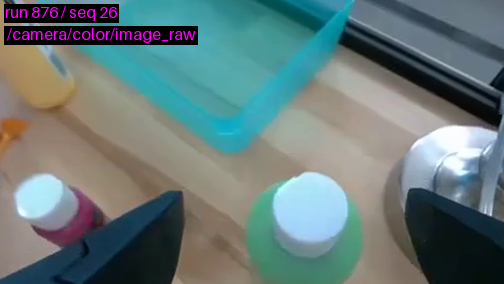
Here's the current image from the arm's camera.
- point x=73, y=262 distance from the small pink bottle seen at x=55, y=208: 16.1 cm.
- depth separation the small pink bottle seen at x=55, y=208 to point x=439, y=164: 7.1 cm.
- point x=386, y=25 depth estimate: 159.0 cm.
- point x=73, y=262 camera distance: 6.5 cm.
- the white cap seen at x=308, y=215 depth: 13.4 cm.
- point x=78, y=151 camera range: 33.8 cm.
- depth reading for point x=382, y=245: 28.3 cm.
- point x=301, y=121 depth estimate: 34.4 cm.
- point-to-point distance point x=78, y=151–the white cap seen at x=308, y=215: 26.9 cm.
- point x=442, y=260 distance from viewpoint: 8.6 cm.
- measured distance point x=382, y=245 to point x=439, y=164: 7.5 cm.
